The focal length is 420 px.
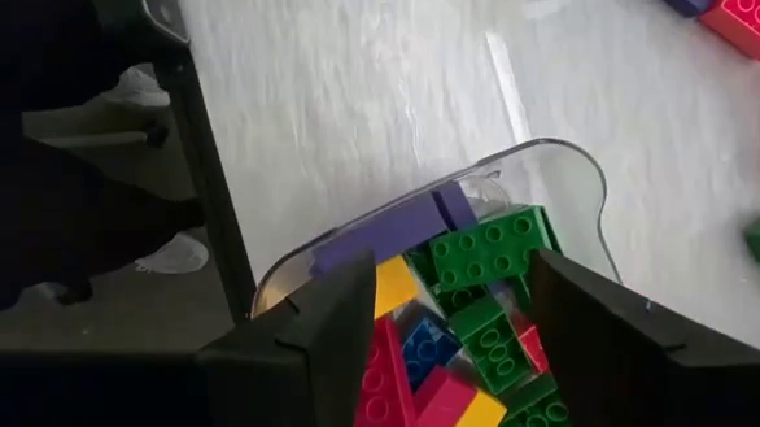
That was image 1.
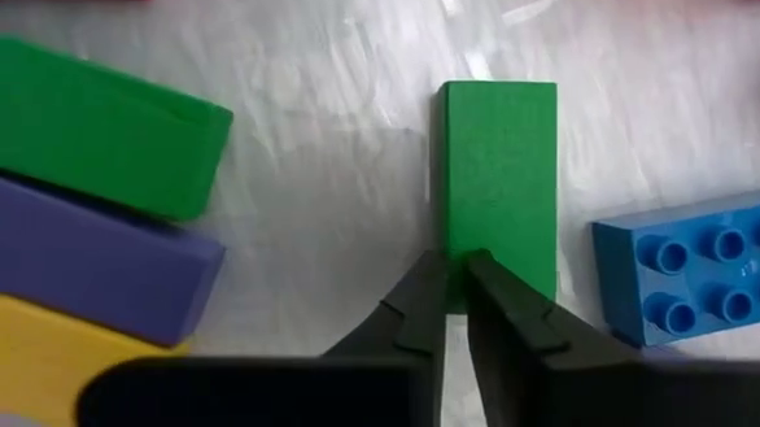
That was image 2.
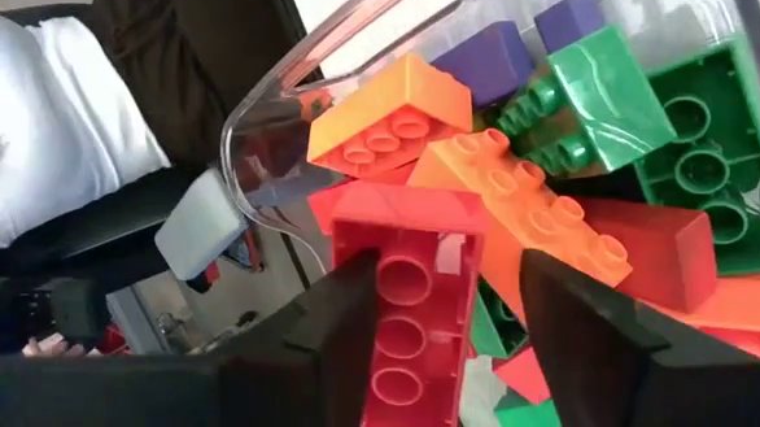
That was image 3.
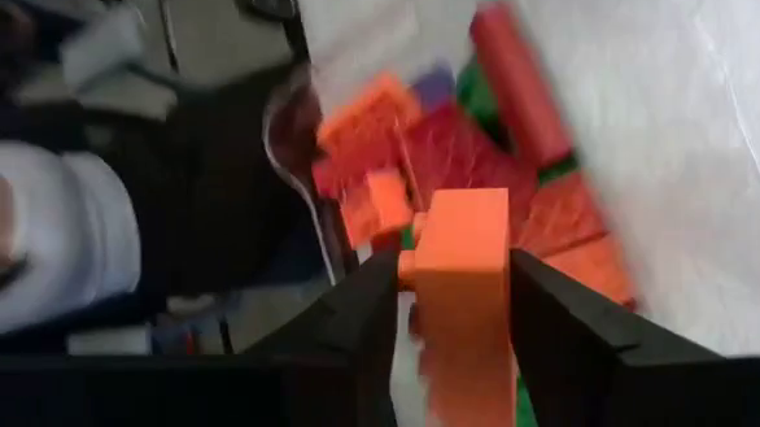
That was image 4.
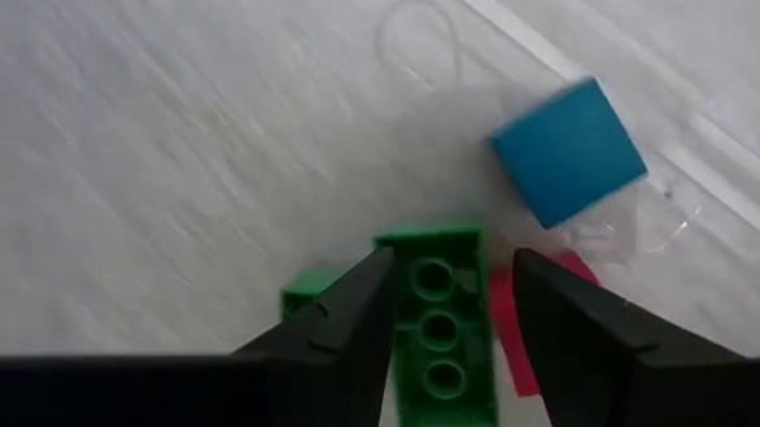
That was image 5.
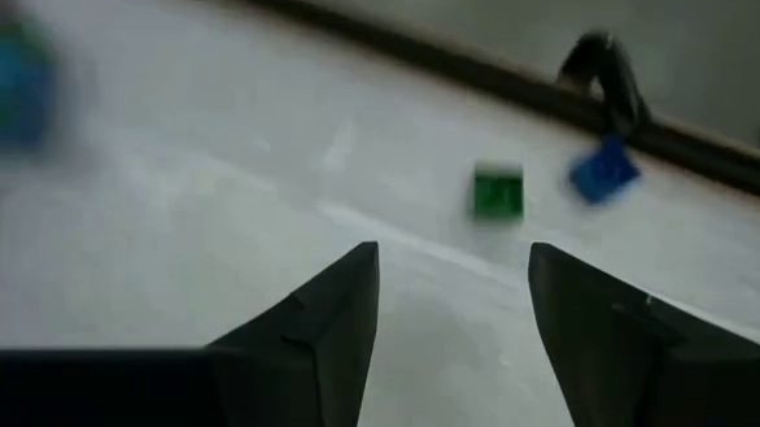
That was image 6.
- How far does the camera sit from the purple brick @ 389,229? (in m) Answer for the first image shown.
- 0.25 m.
